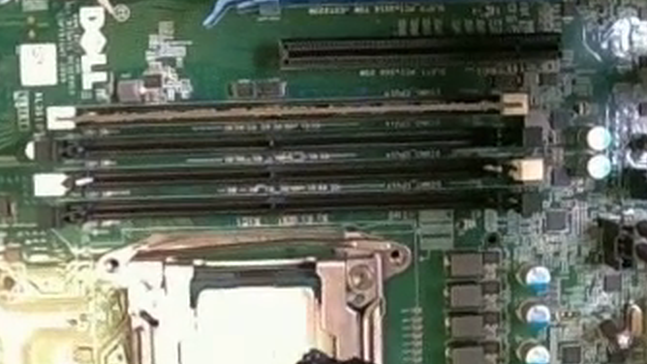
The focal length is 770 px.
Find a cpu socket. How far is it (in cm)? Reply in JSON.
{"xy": [225, 314], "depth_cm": 24.5}
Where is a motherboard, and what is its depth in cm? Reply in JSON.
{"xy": [212, 109], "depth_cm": 24.2}
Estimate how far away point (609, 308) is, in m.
0.256
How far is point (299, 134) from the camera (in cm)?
24.6
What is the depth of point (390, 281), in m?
0.253
